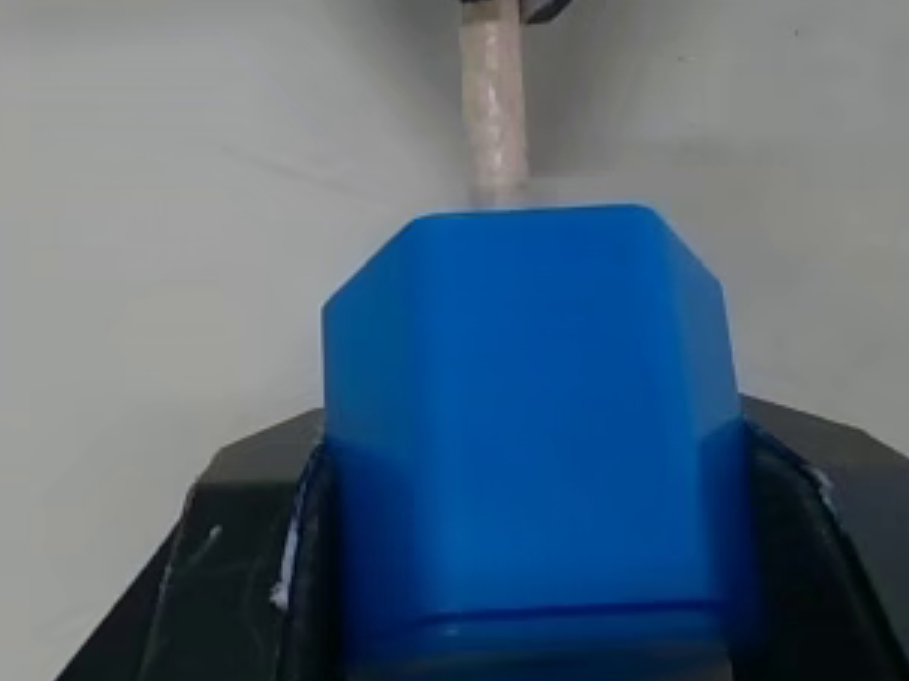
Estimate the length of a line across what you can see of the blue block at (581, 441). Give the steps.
Real size ≈ 2.9 cm
Endpoints: (336, 462), (743, 428)
Size in pixels = √((743 - 336)² + (462 - 428)²) = 408 px
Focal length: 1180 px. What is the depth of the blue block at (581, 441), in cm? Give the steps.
Distance from the camera = focal length · real size / size in pixels = 1180 · 2.9 / 408 = 8.4 cm
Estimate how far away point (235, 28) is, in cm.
12.0
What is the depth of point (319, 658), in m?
0.074
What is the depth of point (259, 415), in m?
0.102
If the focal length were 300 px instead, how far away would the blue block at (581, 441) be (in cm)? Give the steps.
Distance from the camera = focal length · real size / size in pixels = 300 · 2.9 / 408 = 2.1 cm
